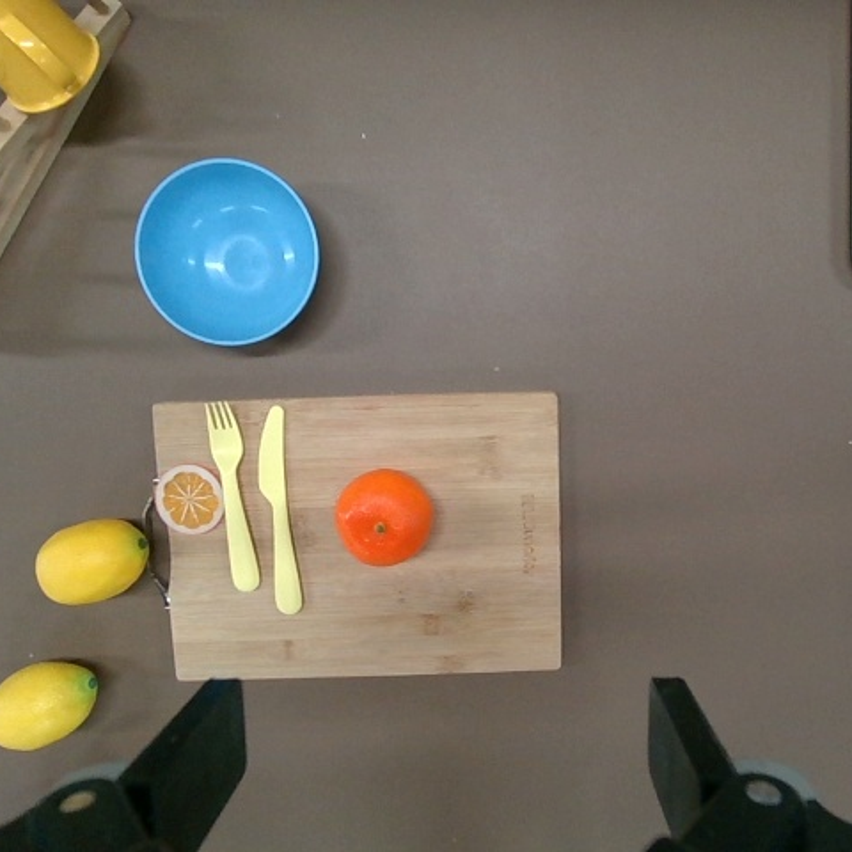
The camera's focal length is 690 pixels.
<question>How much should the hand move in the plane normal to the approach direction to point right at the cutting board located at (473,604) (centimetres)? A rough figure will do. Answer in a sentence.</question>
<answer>Shift 1 centimeter to the left and 12 centimeters down.</answer>
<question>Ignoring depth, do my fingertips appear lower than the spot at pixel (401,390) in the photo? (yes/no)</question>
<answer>Yes.</answer>
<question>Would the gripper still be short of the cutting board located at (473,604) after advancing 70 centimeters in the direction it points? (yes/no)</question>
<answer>No.</answer>
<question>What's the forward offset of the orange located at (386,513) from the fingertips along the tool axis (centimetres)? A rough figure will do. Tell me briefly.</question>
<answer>35 centimeters forward.</answer>
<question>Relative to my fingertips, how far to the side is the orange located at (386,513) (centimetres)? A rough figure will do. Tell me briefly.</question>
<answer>Approximately 7 centimeters to the left.</answer>
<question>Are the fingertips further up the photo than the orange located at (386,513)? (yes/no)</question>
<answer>No.</answer>
